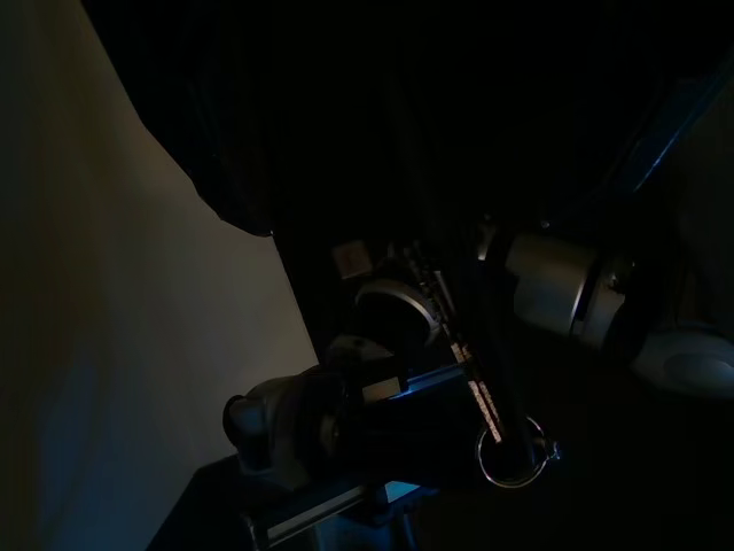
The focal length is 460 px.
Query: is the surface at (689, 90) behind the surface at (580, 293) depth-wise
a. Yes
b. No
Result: b.
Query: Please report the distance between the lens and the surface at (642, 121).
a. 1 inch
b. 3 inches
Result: b.
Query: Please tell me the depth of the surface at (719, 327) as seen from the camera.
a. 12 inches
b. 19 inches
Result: a.
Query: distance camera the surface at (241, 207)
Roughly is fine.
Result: 4 inches.
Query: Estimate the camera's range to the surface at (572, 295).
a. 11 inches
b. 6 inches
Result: a.
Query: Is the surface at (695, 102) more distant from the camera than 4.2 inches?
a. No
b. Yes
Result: a.
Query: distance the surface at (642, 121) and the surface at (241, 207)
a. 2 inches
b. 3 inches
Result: b.
